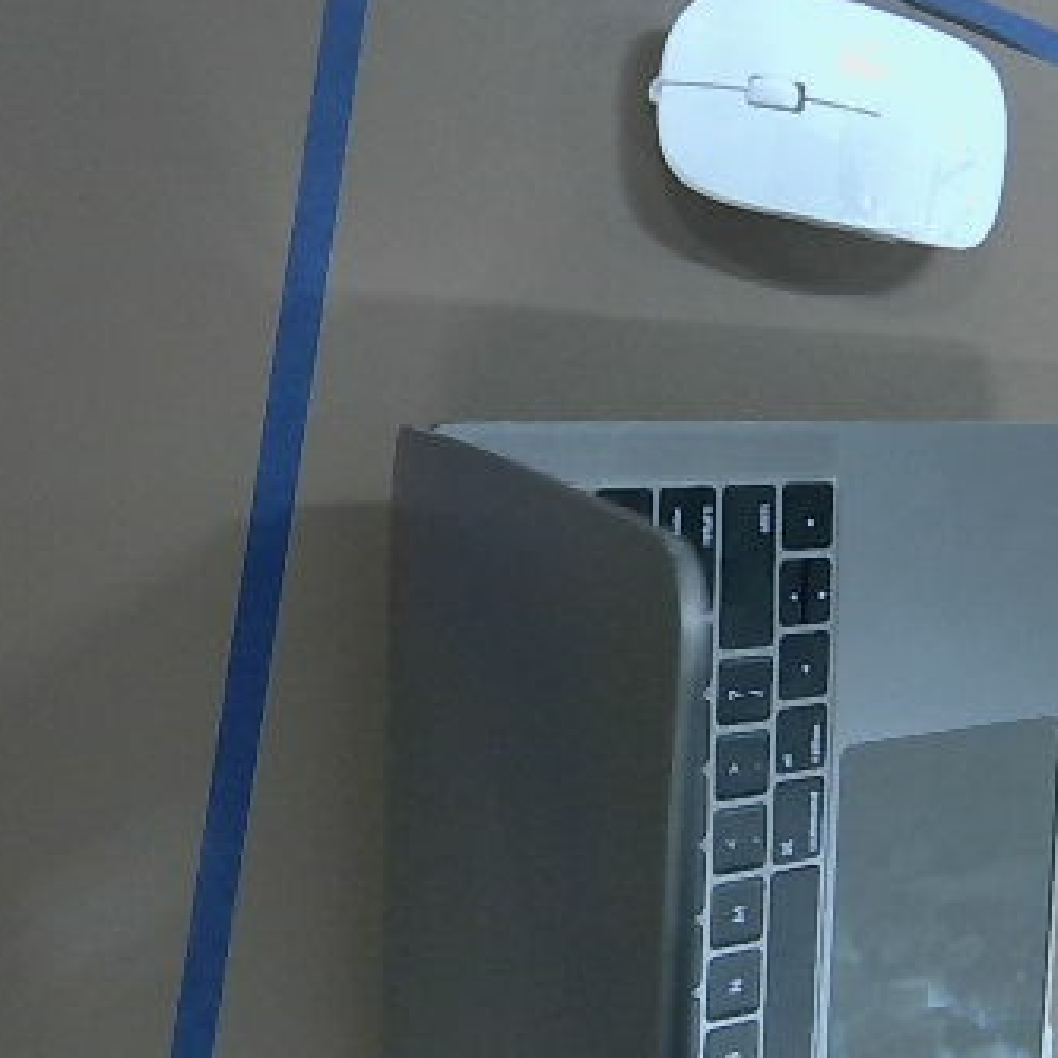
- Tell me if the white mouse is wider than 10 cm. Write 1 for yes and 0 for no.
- 0
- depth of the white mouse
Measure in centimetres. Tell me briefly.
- Maybe 38.0 cm.
